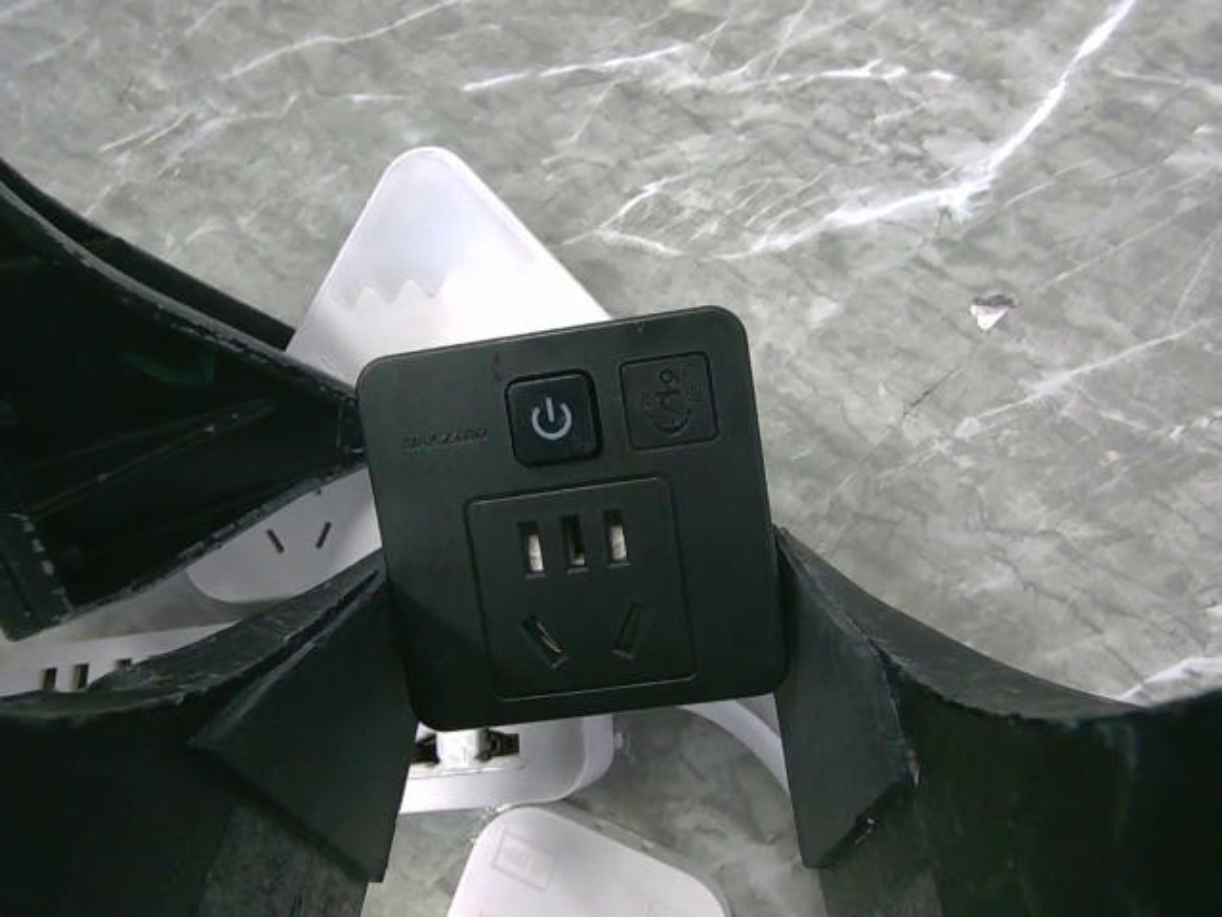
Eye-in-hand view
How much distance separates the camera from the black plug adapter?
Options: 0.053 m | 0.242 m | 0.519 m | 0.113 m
0.113 m
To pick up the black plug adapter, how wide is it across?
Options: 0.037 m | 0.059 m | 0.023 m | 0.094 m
0.059 m
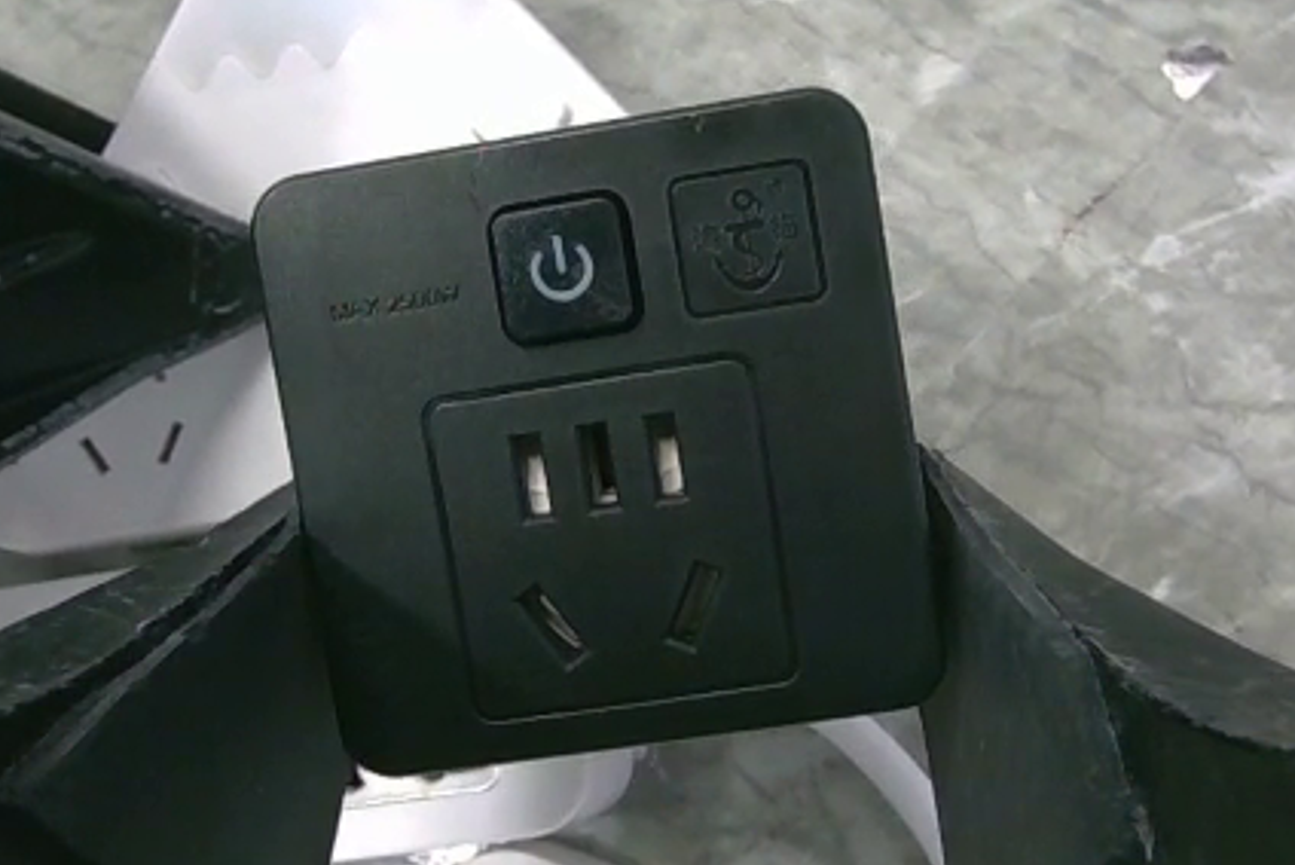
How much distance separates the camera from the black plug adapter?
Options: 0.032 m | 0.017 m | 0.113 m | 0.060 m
0.113 m
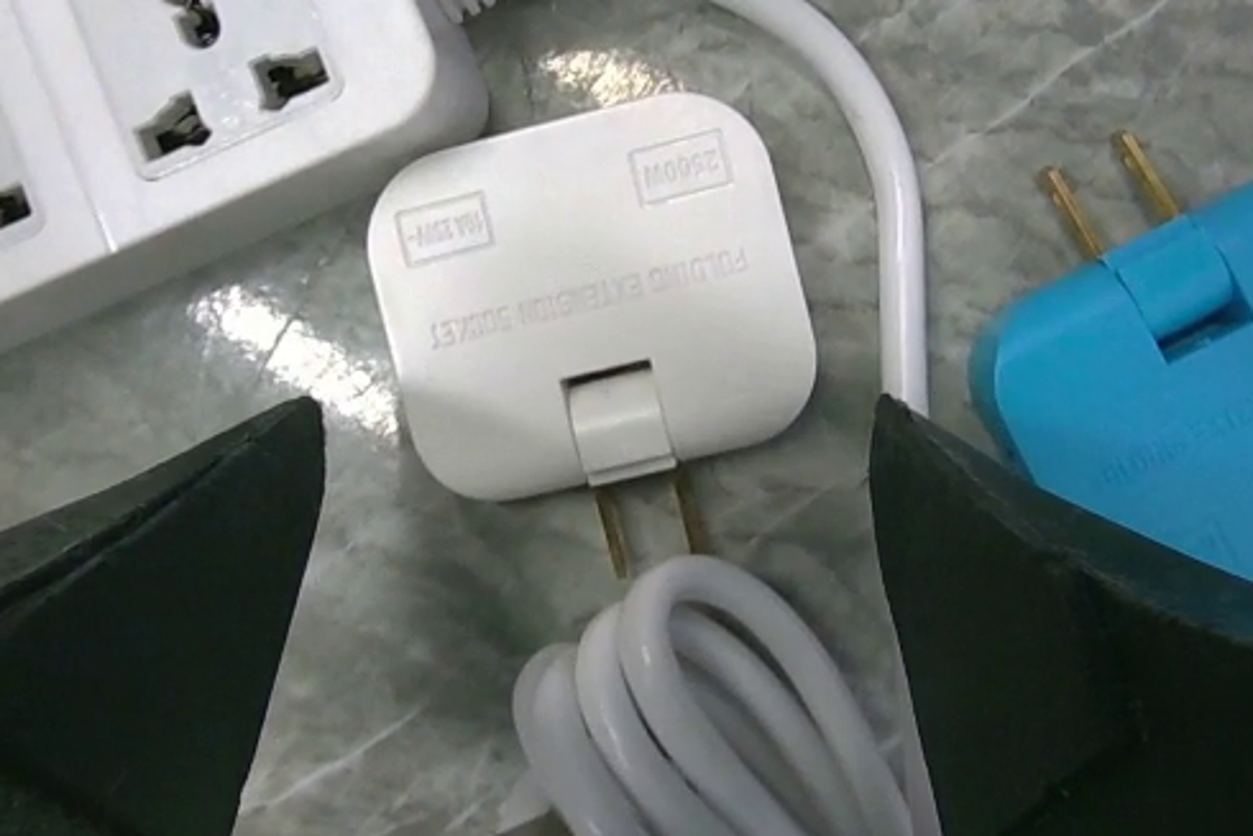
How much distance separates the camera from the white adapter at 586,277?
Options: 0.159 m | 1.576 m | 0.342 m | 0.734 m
0.159 m
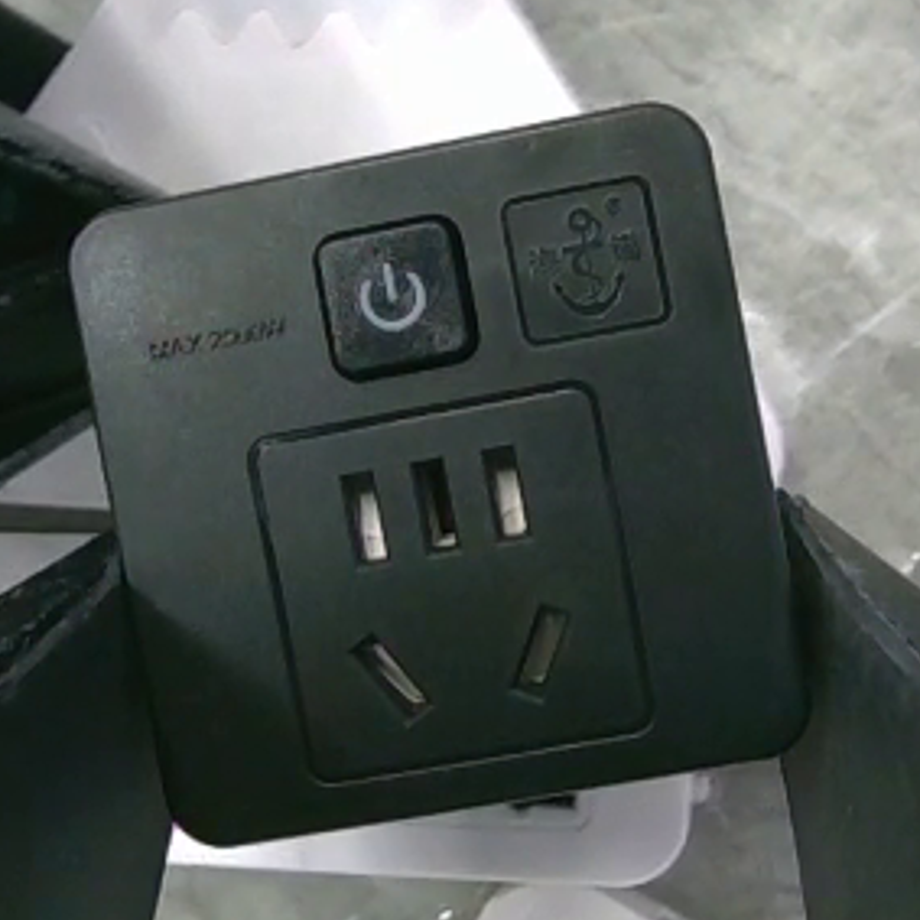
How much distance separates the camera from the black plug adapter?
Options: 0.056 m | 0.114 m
0.114 m
